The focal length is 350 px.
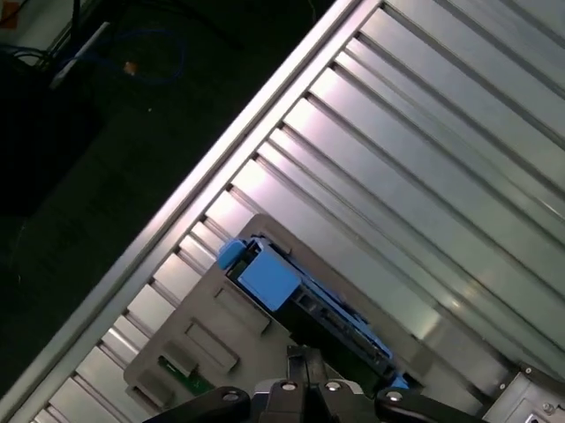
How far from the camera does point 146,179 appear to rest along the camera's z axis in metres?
1.143

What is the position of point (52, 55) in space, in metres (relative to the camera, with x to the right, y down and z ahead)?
(-0.685, -0.476, 1.025)

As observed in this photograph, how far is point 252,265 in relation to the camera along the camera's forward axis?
0.178 meters

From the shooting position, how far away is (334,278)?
326 millimetres

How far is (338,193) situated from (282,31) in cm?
102.2

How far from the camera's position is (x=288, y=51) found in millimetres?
1157

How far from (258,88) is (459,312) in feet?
3.284

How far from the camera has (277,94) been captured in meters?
0.345

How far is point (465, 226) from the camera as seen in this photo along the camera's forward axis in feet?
1.087

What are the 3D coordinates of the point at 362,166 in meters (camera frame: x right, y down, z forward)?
(0.077, -0.048, 0.337)

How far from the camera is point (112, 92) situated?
1.158 m

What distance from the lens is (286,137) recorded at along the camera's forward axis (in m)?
0.341

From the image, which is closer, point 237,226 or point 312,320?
point 312,320

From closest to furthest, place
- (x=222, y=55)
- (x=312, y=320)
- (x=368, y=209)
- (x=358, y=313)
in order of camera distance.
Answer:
1. (x=312, y=320)
2. (x=358, y=313)
3. (x=368, y=209)
4. (x=222, y=55)

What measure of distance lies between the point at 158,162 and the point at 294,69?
90.7 centimetres

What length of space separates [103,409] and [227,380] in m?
0.125

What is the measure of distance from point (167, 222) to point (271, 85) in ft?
0.551

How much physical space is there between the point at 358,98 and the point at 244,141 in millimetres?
119

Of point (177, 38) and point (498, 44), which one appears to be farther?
point (177, 38)

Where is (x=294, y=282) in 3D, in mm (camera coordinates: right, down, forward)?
(6, 34, 177)

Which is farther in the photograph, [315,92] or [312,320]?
[315,92]

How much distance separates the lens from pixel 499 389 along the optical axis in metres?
0.322

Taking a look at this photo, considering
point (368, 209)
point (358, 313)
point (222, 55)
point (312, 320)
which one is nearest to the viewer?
point (312, 320)
